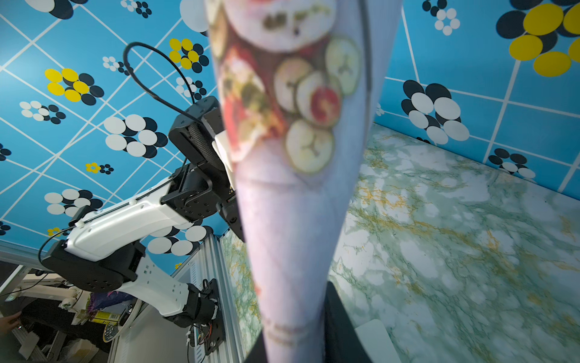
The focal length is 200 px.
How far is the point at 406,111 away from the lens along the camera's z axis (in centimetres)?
51.6

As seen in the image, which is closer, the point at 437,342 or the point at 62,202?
the point at 437,342

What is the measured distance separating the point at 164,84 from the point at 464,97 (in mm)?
748

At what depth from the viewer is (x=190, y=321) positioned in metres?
0.569

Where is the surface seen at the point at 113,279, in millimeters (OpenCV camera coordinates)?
(-338, 170, 363)

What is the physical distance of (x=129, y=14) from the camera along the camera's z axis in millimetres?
505

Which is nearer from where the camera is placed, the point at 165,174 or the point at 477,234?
the point at 477,234

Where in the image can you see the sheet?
[291, 220]

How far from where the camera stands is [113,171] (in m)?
0.637

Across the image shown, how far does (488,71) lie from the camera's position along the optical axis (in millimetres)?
306

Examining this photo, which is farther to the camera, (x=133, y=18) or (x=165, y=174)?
(x=165, y=174)

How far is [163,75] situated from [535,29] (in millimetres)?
771

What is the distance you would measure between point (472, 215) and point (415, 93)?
0.868ft

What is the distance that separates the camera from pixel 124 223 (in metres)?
0.306

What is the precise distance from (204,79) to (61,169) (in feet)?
1.527

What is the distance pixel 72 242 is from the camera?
1.014 ft

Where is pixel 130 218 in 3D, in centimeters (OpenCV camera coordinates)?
(-25.6, 5.7, 30.2)

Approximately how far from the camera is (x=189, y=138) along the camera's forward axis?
25.2cm
